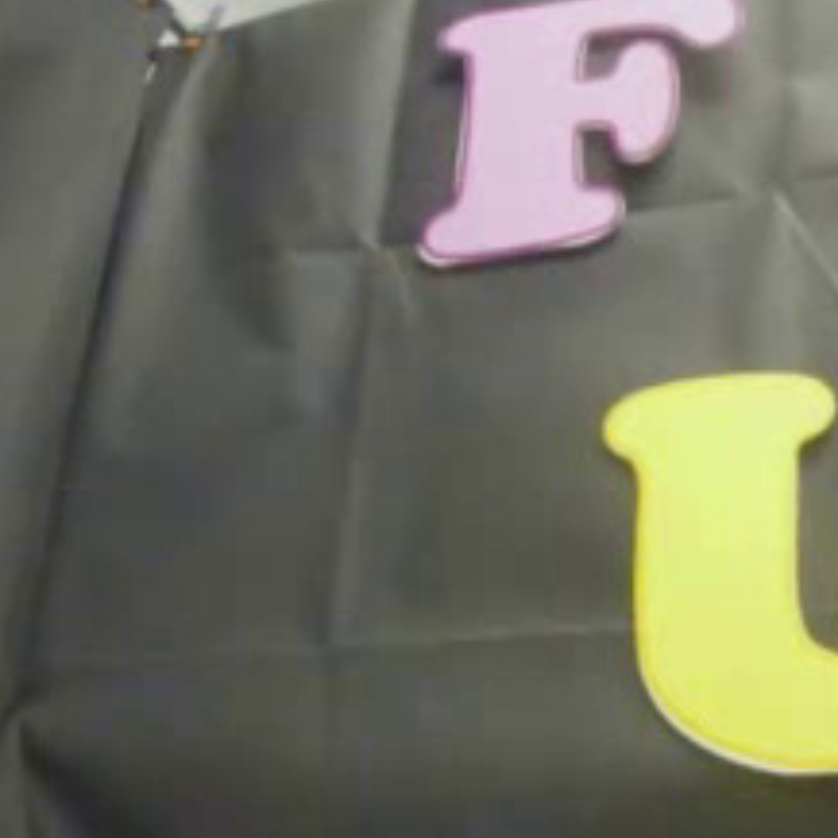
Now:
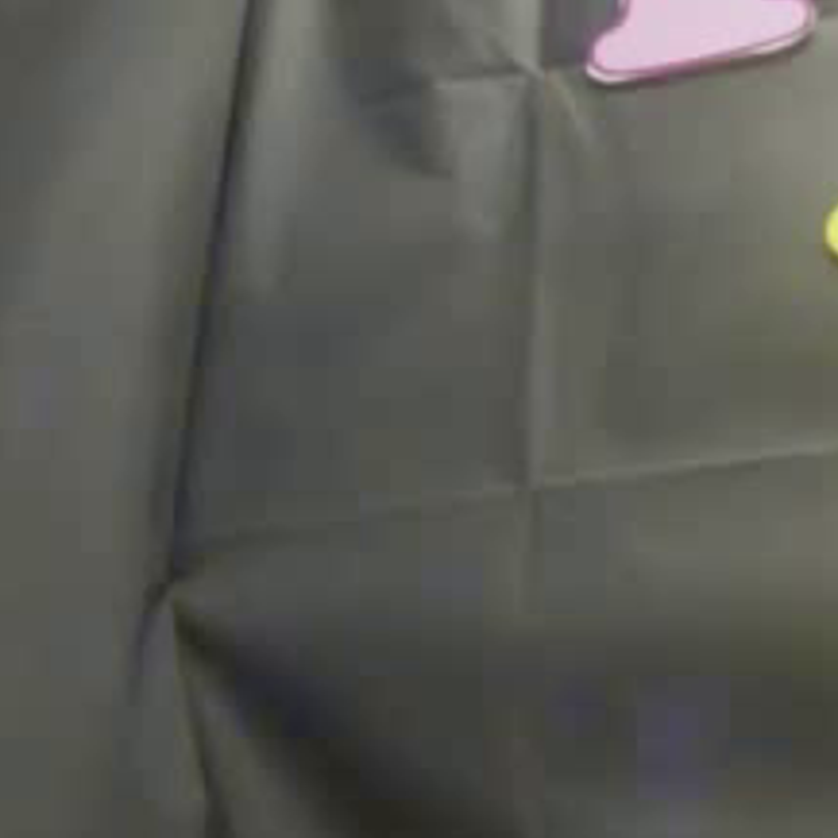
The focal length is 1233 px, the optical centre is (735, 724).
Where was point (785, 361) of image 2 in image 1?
[558, 545]
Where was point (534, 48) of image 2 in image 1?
[375, 224]
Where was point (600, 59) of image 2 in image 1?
[430, 243]
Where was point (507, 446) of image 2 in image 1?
[315, 603]
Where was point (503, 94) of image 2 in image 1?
[343, 270]
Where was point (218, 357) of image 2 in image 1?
[74, 499]
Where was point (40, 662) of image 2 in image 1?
out of view
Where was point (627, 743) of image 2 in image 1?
out of view
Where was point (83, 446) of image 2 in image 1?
out of view
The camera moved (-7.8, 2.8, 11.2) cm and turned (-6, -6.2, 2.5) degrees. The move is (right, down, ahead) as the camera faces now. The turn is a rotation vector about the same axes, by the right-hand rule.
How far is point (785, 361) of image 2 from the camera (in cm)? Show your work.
Match in image 1: (558, 545)
Lens distortion: too large to triangulate
Estimated depth: about 78.9 cm
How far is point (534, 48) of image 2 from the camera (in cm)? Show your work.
Match in image 1: (375, 224)
Lens distortion: too large to triangulate
Estimated depth: about 90.4 cm
